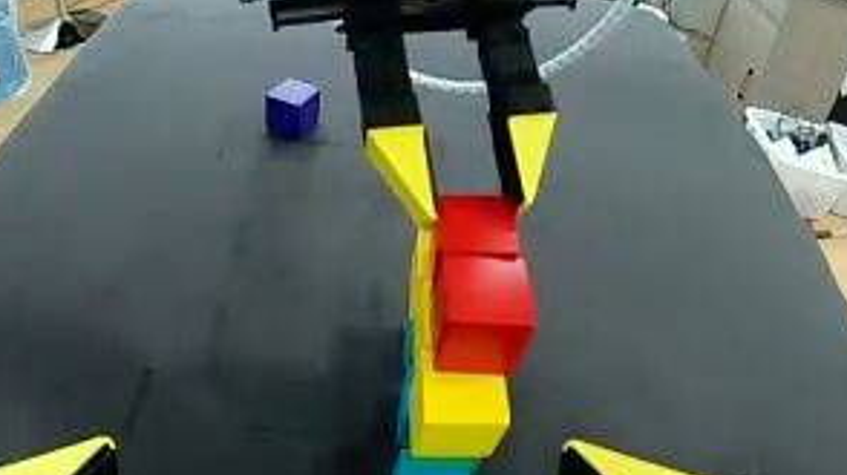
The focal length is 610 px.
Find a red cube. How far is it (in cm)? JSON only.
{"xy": [485, 295], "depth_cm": 20.0}
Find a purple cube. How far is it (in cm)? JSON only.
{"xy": [292, 102], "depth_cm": 43.9}
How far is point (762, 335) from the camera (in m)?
0.334
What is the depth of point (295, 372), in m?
0.311
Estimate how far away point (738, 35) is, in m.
1.742
